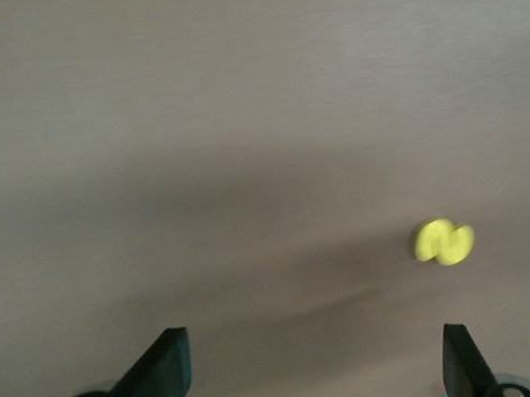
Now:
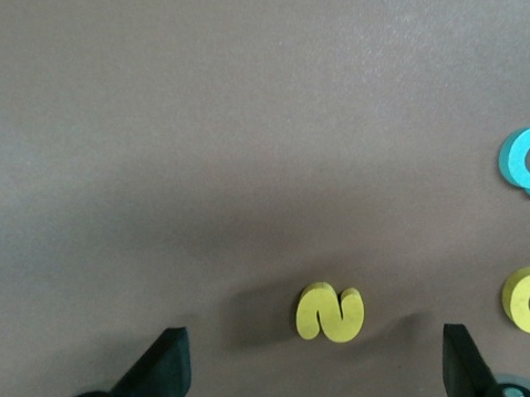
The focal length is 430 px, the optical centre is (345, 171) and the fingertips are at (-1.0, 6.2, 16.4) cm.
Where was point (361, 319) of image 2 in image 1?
[469, 246]
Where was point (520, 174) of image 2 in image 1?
out of view
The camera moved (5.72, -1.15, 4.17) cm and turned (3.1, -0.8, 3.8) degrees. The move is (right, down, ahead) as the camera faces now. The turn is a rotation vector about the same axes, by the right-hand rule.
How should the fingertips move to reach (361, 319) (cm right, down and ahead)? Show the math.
In image 1: (469, 246)
Lens distortion: small
With the camera's turn undone = (469, 246) rotated by (-3.1, 0.8, -3.8) degrees = (482, 262)
Shift in x = 482 − 361 = 121 px
Pixels from centre = 482 − 345 = 137 px
Depth = (focal length × move right − pixels from centre × move ahead) ÷ shift = (430 × 5.72 − 137 × 4.17) ÷ 121 = (2459.6 − 571.29) ÷ 121 = 1888.31 ÷ 121 = 15.6 cm
Right of the camera = (x − centre x) × depth ÷ focal length = (361 − 345) × 15.6 ÷ 430 = 0.6 cm
Down from the camera = (y − centre y) × depth ÷ focal length = (319 − 171) × 15.6 ÷ 430 = 5.4 cm
From the fingertips = (right, down, depth) − fingertips = (0.6, 5.4, 15.6) − (-1.0, 6.2, 16.4) = (1.6, -0.8, -0.8) cm
Between the fingers? yes
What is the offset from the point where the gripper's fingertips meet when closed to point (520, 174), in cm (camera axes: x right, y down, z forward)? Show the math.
In image 1: out of view, so can't triangulate
Estimated depth ≈ 15.9 cm
Right of the camera = (x − centre x) × depth ÷ focal length = (520 − 345) × 15.9 ÷ 430 = 6.5 cm
Down from the camera = (y − centre y) × depth ÷ focal length = (174 − 171) × 15.9 ÷ 430 = 0.1 cm
From the fingertips = (right, down, depth) − fingertips = (6.5, 0.1, 15.9) − (-1.0, 6.2, 16.4) = (7.5, -6.1, -0.5) cm
Between the fingers? no
